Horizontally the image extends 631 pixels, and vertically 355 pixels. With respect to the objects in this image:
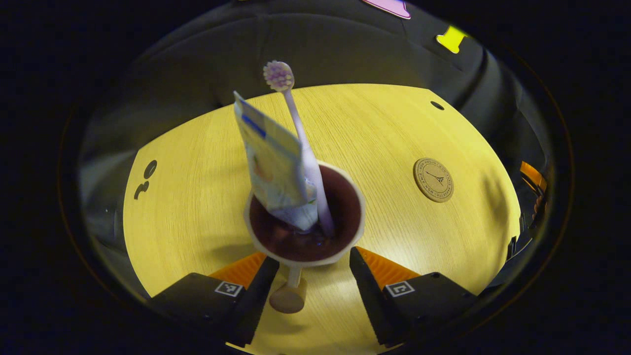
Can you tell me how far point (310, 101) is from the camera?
0.296 meters

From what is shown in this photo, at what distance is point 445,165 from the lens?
0.770 ft

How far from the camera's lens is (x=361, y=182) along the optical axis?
8.43 inches

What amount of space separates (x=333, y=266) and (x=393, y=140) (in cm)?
25.0

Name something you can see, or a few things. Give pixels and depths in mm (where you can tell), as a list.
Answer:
- cream cup [305,231]
- pale toothbrush [301,143]
- yellow wooden desk [375,127]: 266 mm
- toothpaste tube [274,167]
- round wooden coaster [433,179]: 219 mm

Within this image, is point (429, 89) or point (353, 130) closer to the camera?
point (353, 130)

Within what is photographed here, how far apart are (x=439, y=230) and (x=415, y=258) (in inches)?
2.69

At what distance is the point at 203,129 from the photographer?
0.263 meters

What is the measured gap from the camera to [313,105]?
29.0cm

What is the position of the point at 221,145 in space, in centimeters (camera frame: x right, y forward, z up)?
(-16.7, 24.1, 7.4)

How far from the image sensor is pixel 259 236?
0.092 m

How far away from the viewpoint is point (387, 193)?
20.8 centimetres

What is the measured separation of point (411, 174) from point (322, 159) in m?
0.147

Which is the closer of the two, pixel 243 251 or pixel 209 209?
pixel 243 251

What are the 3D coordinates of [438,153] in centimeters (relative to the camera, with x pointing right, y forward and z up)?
(25.6, 24.8, 6.7)

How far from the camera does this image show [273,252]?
0.284 ft

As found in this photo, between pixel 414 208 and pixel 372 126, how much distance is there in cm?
18.1

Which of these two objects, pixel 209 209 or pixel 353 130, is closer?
pixel 209 209
